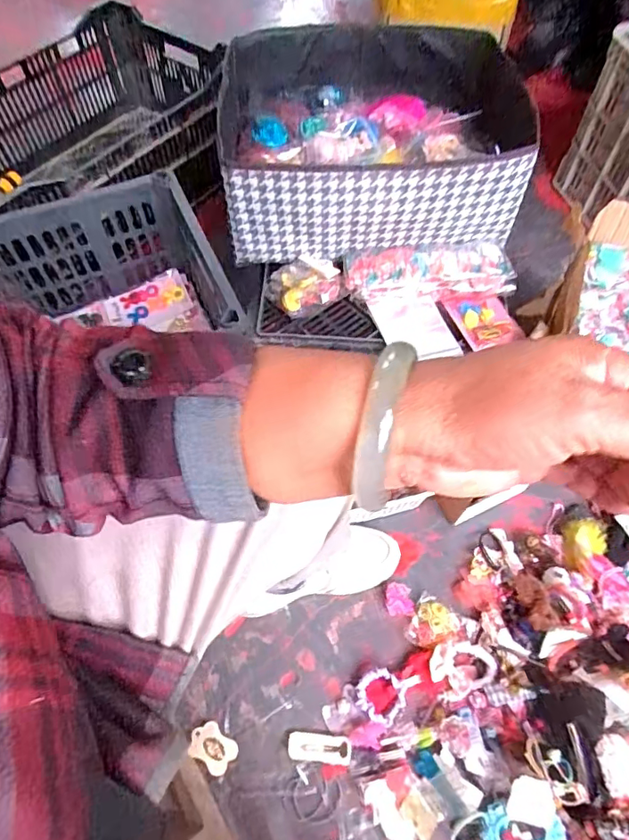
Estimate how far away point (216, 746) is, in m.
0.630
